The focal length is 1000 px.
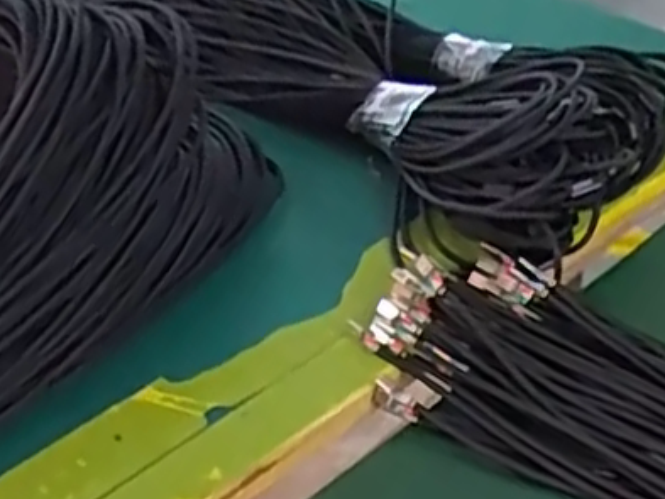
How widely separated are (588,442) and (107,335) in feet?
0.82

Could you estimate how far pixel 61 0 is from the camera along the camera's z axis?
55.5 cm

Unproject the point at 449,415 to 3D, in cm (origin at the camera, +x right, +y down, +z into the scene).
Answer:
(5.9, 8.4, 50.4)

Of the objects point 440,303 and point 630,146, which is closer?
point 440,303

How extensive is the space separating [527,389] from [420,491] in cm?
7.7

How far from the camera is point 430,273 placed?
529 millimetres

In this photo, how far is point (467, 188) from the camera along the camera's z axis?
22.48 inches

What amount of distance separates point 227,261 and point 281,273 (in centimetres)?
5.1

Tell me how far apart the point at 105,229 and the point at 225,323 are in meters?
0.11

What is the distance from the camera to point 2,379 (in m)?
0.50

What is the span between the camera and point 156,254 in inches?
21.35

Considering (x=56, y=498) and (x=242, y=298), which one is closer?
(x=56, y=498)

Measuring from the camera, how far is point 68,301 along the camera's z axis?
0.51 m

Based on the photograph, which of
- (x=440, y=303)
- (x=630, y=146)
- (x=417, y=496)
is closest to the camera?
(x=417, y=496)

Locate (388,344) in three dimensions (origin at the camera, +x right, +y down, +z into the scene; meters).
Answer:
(0.029, 0.050, 0.524)

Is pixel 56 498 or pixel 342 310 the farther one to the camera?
pixel 342 310

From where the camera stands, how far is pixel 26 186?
1.624 feet

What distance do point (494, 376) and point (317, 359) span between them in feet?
0.31

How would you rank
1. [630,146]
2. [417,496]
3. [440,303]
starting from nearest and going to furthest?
[417,496]
[440,303]
[630,146]

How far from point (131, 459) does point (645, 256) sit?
0.33m

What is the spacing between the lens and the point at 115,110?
20.75 inches

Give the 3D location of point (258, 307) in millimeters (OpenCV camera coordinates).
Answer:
(-46, 36, 620)

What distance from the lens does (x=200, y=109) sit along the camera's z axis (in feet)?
1.92
